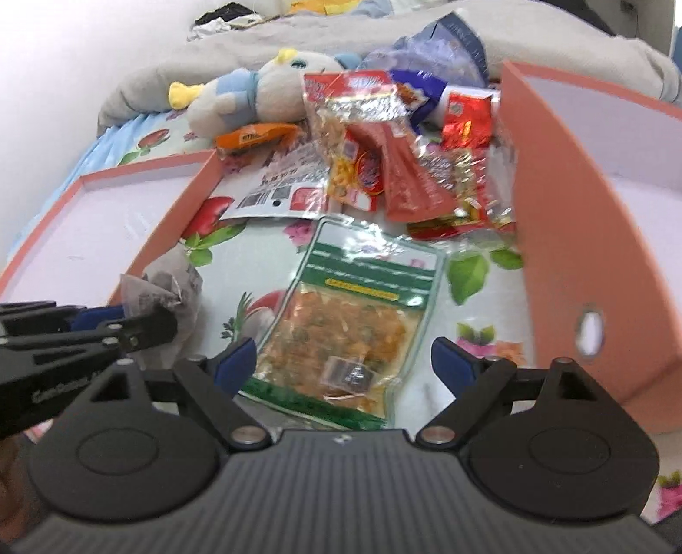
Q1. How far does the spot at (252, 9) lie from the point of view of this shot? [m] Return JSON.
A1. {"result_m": 1.465}

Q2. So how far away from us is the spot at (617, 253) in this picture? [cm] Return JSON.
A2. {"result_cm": 8.7}

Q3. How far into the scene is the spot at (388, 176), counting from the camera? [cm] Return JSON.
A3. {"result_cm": 24.6}

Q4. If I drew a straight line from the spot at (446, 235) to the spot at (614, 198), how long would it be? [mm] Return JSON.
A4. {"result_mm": 162}

